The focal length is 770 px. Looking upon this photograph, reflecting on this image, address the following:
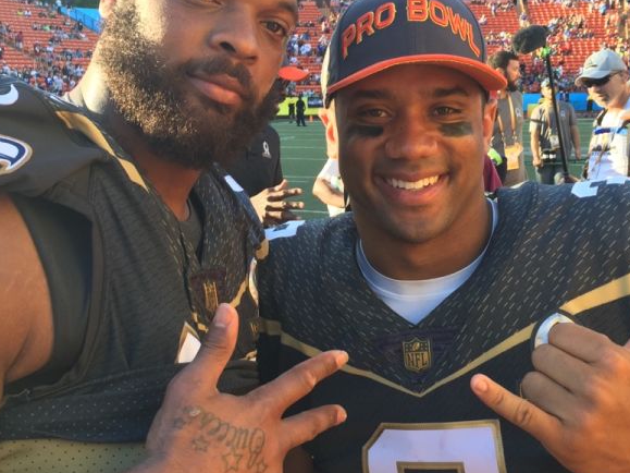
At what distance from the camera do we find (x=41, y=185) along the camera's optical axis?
1325mm

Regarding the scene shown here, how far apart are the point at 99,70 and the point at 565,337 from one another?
3.98 feet

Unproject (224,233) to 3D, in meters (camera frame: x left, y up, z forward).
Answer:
(0.22, 0.01, 1.85)

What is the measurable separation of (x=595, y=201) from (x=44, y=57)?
128 feet

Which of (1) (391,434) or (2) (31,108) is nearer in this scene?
(2) (31,108)

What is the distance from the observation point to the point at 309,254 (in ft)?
6.98

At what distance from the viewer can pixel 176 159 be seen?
1742 mm

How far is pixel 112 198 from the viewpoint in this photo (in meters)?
1.46

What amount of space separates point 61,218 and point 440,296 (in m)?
0.97

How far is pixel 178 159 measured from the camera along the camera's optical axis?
1.74 m

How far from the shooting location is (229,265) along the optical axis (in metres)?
1.80

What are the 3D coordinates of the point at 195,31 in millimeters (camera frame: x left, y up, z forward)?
(283, 483, 1784)

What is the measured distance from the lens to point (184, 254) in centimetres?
164

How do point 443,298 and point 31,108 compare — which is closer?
point 31,108

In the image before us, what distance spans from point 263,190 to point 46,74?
33252 millimetres

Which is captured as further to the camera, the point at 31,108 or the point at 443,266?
the point at 443,266

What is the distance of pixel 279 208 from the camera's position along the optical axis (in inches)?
180

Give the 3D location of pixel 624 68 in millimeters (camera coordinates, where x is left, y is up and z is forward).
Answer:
(-2912, 1595, 7374)

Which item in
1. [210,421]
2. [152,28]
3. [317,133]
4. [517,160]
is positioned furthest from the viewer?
[317,133]

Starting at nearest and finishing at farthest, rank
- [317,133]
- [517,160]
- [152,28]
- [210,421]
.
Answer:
1. [210,421]
2. [152,28]
3. [517,160]
4. [317,133]

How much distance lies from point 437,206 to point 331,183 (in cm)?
417

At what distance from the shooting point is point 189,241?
1716mm

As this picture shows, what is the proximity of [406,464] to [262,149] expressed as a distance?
3.65m
